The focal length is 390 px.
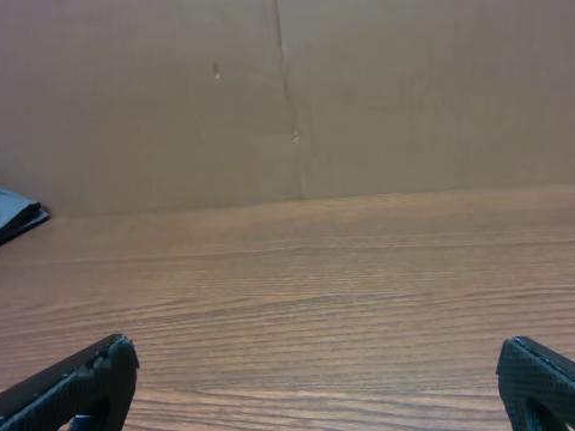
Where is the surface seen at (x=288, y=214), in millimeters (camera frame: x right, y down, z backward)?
(2, -1, -605)

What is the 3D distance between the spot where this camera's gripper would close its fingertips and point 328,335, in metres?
0.274

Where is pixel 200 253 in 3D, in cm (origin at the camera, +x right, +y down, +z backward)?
(-11.6, 5.1, -53.7)

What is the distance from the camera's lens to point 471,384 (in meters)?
0.283

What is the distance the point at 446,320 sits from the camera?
0.347 metres

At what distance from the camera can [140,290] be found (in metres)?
0.477

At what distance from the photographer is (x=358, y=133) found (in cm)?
58.0

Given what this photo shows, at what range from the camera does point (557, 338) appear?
30.4 centimetres

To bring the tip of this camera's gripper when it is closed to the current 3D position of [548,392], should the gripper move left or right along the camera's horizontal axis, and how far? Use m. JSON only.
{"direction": "right", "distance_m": 0.044}

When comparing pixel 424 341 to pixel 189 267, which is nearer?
pixel 424 341

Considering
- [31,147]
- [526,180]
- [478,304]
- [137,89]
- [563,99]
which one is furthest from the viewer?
[31,147]

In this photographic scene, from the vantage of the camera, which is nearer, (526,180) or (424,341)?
(424,341)

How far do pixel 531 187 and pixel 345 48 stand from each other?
0.345m

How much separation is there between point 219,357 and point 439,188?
0.419 m

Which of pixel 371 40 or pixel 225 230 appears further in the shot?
pixel 225 230

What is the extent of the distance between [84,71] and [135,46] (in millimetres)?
97

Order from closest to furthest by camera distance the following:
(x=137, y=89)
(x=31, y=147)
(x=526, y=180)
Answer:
(x=526, y=180) → (x=137, y=89) → (x=31, y=147)

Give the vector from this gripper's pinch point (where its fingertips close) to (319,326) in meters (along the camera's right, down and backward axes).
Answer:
(0.024, 0.071, -0.275)

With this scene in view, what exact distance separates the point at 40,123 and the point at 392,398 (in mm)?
675

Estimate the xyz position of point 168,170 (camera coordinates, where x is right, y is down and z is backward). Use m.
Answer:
(-0.197, -0.075, -0.661)

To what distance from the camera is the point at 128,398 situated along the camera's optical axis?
0.314 ft

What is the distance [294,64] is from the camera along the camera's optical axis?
55.0 centimetres

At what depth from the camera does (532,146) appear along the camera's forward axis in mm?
542

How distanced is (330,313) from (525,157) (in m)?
0.399

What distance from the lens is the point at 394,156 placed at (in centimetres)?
58.5

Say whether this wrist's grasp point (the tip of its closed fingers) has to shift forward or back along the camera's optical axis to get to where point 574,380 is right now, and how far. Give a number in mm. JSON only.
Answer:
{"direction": "back", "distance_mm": 29}

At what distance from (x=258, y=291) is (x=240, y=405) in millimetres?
146
